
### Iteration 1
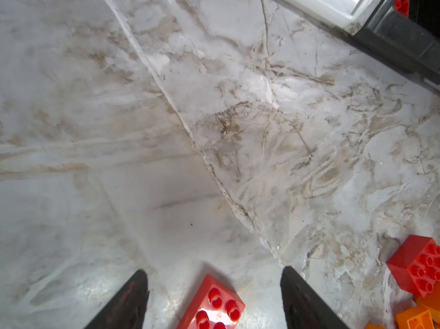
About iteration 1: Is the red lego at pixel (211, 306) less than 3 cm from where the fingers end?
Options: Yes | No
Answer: No

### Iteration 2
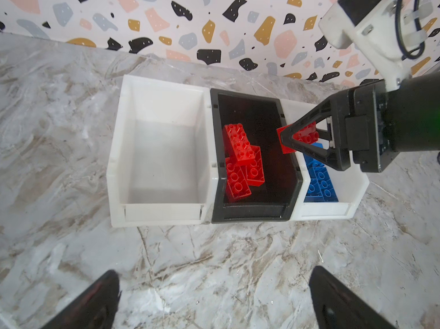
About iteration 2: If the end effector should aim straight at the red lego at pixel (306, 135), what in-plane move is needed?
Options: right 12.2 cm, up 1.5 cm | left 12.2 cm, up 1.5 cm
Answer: right 12.2 cm, up 1.5 cm
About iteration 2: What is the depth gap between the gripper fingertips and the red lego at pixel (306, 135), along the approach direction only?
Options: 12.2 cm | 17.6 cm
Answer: 17.6 cm
